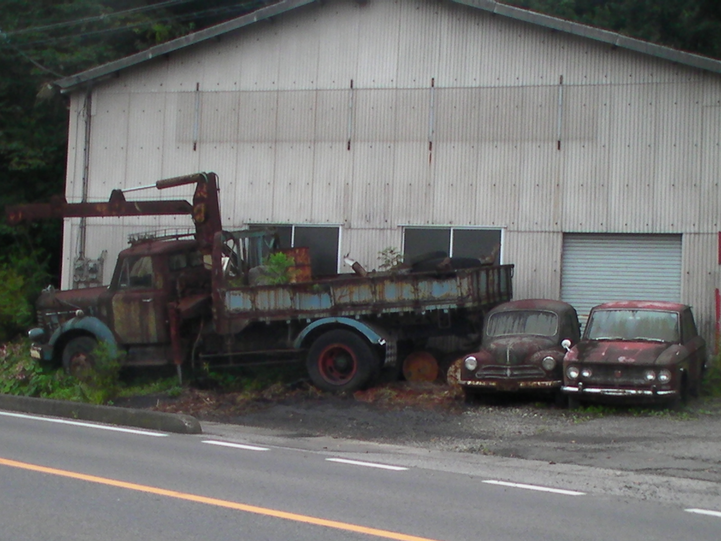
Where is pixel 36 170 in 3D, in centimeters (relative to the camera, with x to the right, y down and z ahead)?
(-914, -283, 2547)

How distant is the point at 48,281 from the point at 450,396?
44.0 feet

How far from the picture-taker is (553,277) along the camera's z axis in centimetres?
1839

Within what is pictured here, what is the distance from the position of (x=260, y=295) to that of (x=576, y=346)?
5354 mm

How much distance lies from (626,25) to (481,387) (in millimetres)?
16839

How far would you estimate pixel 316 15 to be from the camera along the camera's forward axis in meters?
20.2

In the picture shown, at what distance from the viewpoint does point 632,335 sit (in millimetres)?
14164

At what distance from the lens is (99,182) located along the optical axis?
2162 centimetres

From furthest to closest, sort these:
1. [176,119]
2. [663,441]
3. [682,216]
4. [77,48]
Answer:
1. [77,48]
2. [176,119]
3. [682,216]
4. [663,441]

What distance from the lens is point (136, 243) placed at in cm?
1677

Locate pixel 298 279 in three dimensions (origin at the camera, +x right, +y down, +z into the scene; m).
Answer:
(-1.12, 0.17, 16.38)

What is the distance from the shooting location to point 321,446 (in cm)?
1167

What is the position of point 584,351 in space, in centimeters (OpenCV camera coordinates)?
(337, 123, 1362)

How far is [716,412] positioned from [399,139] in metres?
9.05

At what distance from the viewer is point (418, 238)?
19.4m

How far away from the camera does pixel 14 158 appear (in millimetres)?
24812

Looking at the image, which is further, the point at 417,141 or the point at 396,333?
the point at 417,141

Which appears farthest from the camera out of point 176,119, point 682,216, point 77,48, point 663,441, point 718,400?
point 77,48

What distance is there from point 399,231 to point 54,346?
7.40 m

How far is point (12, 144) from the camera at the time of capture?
2484cm

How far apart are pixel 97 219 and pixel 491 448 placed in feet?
43.6

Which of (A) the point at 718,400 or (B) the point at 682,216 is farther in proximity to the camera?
(B) the point at 682,216
